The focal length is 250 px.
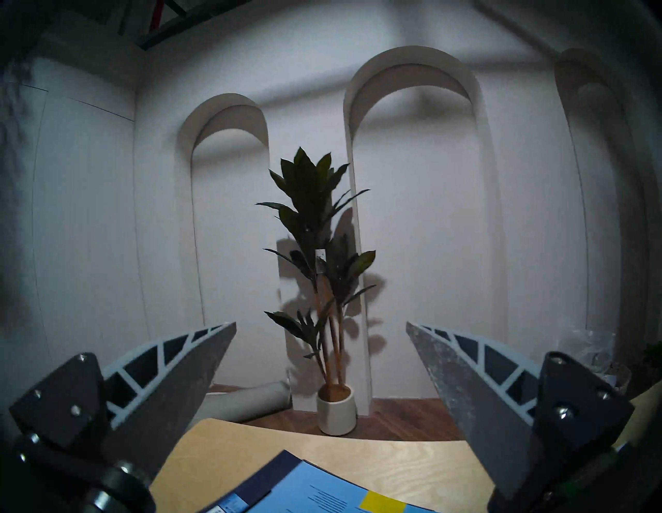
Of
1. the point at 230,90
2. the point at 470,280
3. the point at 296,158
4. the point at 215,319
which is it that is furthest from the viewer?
the point at 215,319

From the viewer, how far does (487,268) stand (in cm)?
142.6

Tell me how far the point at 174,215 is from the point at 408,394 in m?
2.046

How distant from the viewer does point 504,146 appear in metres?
1.216

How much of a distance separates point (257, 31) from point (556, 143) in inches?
80.64

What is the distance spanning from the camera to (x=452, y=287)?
4.869 ft

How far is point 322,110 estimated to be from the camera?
1445mm

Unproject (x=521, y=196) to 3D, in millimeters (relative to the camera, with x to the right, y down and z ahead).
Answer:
(1035, -307, 1208)

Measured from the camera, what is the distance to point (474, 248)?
1443 millimetres

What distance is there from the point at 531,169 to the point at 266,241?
1654 millimetres

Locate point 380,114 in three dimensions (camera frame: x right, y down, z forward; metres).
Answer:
(0.348, -0.898, 1.543)

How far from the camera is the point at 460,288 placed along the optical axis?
147.2 centimetres

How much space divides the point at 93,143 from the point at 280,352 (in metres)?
1.995

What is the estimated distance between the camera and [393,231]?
1.560 meters

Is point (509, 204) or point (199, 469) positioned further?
point (509, 204)

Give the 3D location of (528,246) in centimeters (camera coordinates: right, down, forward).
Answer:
(107.1, -4.3, 121.2)

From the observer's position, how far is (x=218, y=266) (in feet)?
6.140

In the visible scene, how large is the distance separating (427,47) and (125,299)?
2.631 metres

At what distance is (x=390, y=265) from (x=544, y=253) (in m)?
0.857

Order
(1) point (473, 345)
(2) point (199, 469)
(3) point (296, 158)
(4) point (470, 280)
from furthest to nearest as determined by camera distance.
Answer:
(4) point (470, 280) > (3) point (296, 158) > (2) point (199, 469) > (1) point (473, 345)

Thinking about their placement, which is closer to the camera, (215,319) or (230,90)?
(230,90)

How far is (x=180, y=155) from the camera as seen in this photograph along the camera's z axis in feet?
5.847

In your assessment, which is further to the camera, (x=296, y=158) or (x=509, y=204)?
(x=509, y=204)
